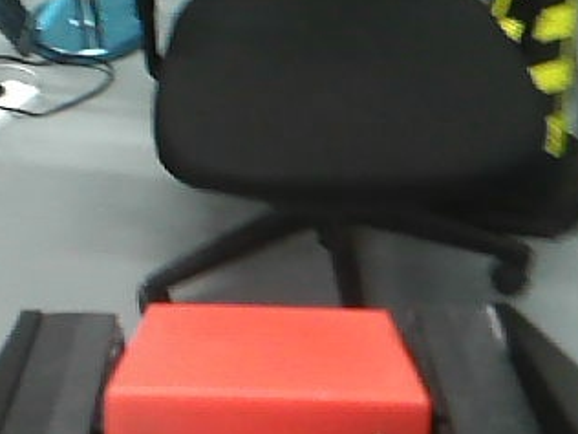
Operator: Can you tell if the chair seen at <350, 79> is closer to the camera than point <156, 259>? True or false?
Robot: True.
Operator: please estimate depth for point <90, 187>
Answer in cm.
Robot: 167.1 centimetres.
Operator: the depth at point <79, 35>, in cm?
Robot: 203.9 centimetres.
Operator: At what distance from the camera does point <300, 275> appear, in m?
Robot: 1.503 metres.
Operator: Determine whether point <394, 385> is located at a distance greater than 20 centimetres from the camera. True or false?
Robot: False.
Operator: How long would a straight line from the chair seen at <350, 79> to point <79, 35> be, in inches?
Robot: 42.7 inches.
